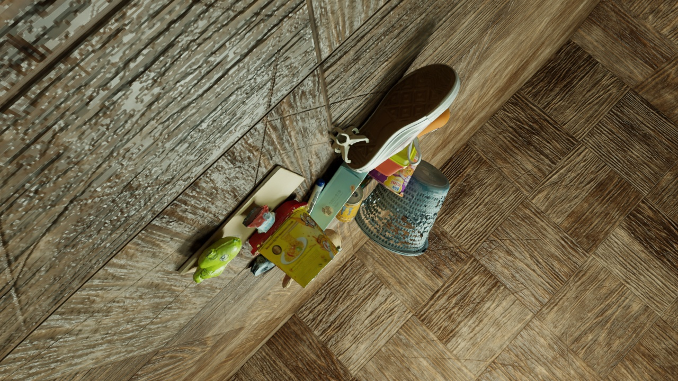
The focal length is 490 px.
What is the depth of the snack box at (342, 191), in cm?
95.0
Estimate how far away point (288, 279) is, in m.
1.24
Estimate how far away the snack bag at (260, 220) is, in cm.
73.0
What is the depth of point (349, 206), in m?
1.14
